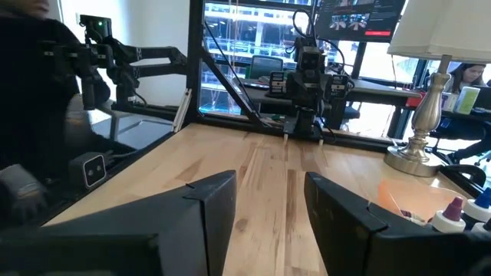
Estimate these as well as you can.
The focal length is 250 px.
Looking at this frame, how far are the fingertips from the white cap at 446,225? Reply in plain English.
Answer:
Right now, the white cap at 446,225 is 27.0 centimetres from the gripper tips.
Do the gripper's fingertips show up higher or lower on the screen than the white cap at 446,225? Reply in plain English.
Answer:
In the photo, the gripper's fingertips appear higher than the white cap at 446,225.
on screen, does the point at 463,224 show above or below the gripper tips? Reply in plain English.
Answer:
The point at 463,224 appears below the gripper tips in the image.
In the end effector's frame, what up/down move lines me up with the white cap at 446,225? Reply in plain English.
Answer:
The gripper's vertical error to the white cap at 446,225, expressed in its own frame, is 12.7 centimetres down.
